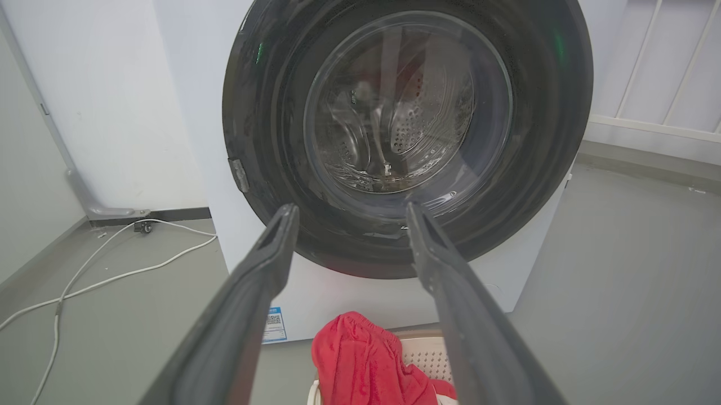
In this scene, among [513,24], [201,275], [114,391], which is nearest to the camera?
[513,24]

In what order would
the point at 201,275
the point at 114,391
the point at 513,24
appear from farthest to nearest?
the point at 201,275
the point at 114,391
the point at 513,24

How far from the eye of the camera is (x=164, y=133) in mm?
973

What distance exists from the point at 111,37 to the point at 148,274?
73.8 centimetres

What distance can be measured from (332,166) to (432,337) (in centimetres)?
35.5

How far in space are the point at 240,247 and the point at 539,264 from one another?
0.845 meters

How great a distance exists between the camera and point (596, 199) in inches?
45.15

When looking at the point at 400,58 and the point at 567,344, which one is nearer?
the point at 400,58

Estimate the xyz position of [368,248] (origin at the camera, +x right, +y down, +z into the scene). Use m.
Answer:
(0.015, 0.094, 0.474)

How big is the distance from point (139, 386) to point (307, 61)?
0.739 metres

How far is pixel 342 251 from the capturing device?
464mm

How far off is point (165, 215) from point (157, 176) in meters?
0.178

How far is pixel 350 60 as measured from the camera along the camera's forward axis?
367mm

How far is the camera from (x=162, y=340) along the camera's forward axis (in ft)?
2.185

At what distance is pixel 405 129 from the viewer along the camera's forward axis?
1.509 feet

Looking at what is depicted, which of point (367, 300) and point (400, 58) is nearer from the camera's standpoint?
point (400, 58)

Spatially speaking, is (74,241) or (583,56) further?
(74,241)

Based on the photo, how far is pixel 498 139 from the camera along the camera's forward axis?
1.407 ft

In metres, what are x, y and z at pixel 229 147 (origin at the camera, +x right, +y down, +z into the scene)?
(-0.167, -0.060, 0.354)

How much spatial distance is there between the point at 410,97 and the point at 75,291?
3.676 feet

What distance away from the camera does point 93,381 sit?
575 mm

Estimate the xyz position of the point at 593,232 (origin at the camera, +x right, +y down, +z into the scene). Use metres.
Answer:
(0.835, 0.136, 0.959)

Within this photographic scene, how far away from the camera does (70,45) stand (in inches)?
30.76
